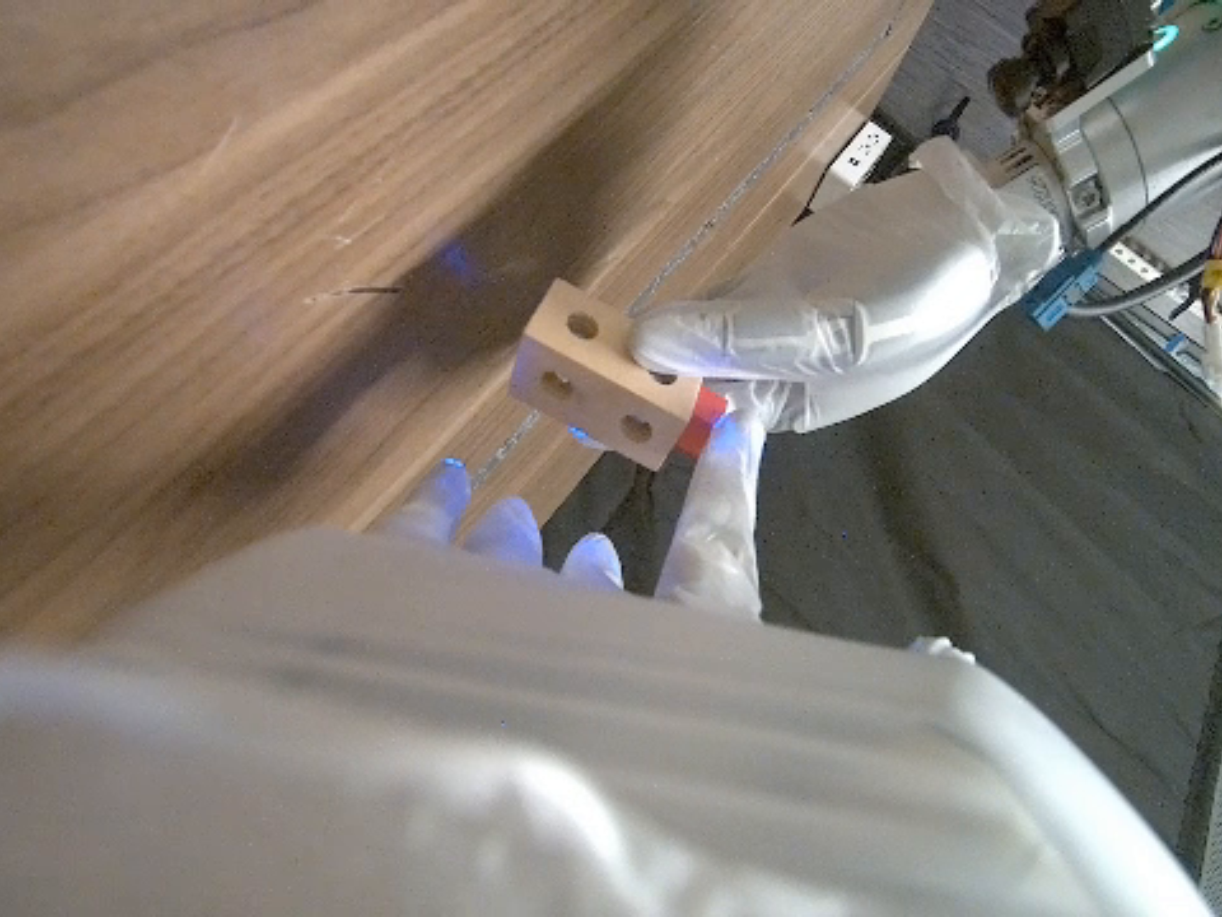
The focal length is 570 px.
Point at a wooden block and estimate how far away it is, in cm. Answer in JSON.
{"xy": [581, 380], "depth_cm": 19.4}
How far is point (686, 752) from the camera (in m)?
0.058
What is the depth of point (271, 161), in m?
0.136
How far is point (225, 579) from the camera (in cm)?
6.7
